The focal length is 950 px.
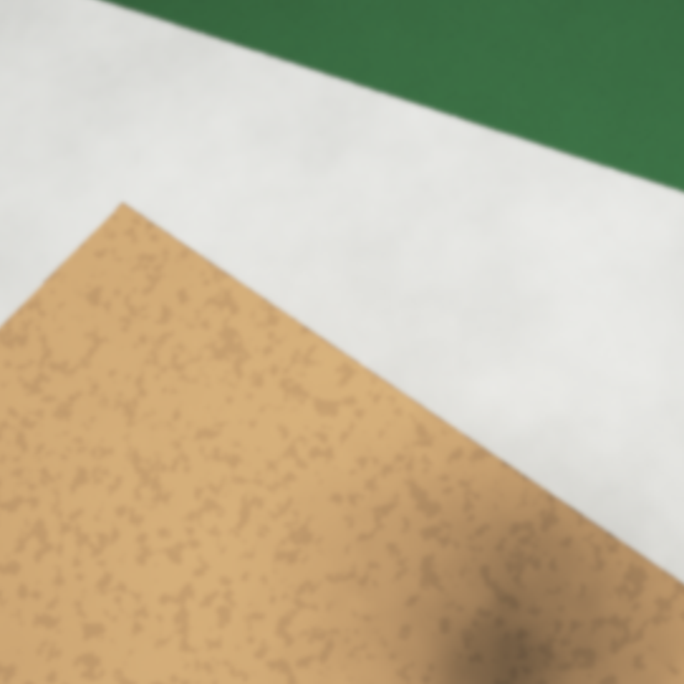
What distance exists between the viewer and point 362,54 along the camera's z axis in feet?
3.972

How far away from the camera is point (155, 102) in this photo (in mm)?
410

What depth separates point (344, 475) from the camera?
0.246 metres

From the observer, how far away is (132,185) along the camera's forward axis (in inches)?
15.48

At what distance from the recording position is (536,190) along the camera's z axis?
1.147ft

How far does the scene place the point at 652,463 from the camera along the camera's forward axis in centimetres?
29.6

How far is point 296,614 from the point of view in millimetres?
234
